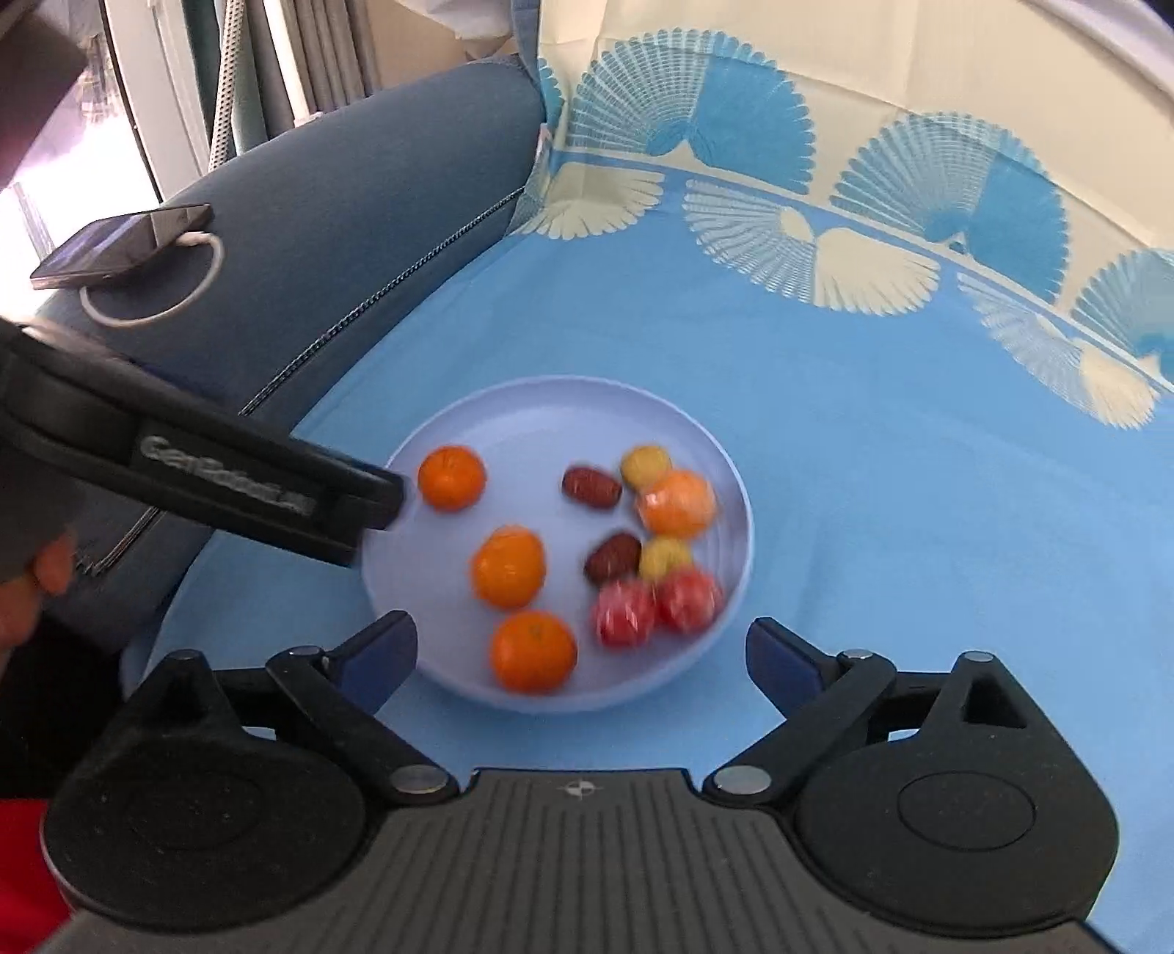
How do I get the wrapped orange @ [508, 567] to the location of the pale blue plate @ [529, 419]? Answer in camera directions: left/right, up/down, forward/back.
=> Right by 0.001 metres; up by 0.079 metres; forward by 0.083 metres
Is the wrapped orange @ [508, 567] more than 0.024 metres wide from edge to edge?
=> Yes
